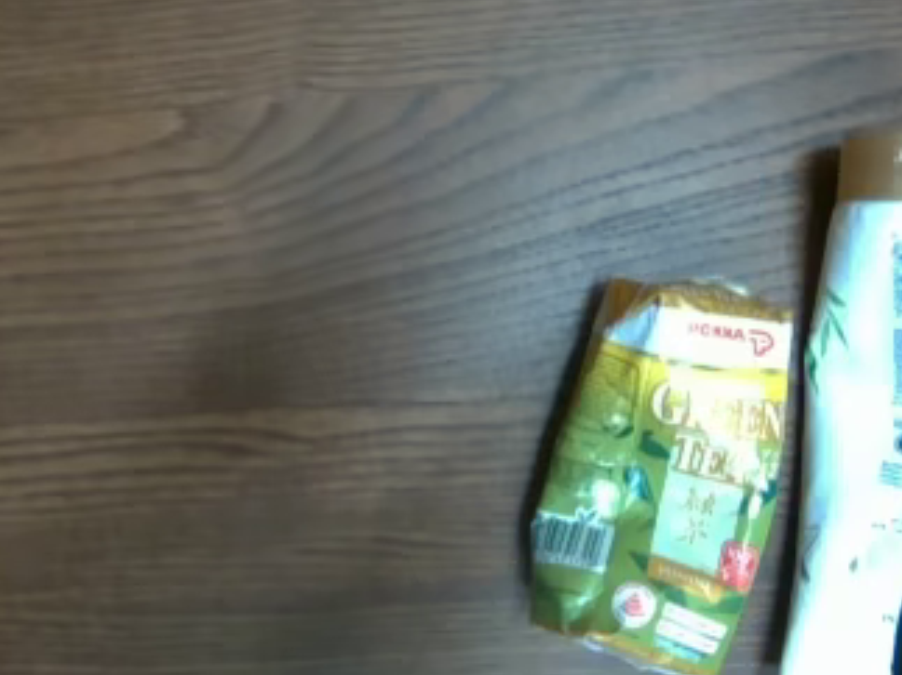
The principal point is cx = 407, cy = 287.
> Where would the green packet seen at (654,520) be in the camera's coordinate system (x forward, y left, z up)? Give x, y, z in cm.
(31.1, -8.5, -8.0)
